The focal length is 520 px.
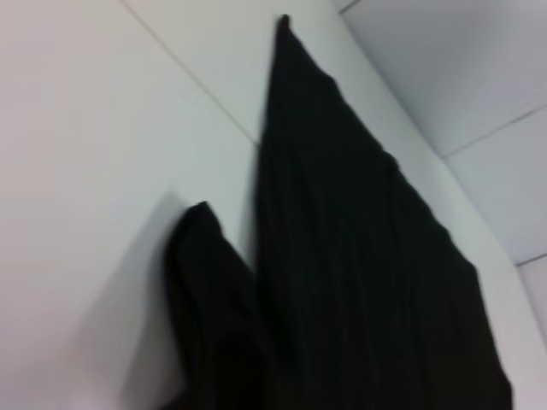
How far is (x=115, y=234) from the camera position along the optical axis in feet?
0.819

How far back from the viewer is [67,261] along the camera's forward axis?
220 millimetres

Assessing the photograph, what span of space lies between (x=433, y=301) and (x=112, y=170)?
0.430m

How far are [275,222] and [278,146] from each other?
89 millimetres

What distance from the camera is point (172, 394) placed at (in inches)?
9.20

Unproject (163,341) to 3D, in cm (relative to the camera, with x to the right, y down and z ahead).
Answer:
(-4.8, 6.2, 24.4)

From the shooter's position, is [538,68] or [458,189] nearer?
[538,68]

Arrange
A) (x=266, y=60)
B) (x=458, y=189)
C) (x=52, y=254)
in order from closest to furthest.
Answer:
(x=52, y=254) < (x=266, y=60) < (x=458, y=189)

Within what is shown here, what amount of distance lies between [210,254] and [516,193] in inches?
38.53

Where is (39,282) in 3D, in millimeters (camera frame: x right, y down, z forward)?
(-89, 29, 205)

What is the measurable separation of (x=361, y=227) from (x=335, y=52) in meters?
0.360

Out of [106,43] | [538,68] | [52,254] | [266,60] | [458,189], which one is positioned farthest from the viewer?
[458,189]

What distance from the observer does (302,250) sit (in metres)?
0.385

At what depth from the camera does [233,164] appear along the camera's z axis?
1.229 feet

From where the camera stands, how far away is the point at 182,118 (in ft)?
1.138

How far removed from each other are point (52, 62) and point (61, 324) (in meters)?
0.140

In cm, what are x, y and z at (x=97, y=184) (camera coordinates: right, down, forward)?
(-8.3, -1.1, 25.5)

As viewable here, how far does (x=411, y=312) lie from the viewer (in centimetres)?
51.5

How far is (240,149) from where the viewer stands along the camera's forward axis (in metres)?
0.393

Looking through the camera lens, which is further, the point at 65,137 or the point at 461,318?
the point at 461,318

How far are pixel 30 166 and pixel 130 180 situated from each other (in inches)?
2.27

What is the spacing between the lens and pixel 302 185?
0.442 meters

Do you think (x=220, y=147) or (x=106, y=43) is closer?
(x=106, y=43)
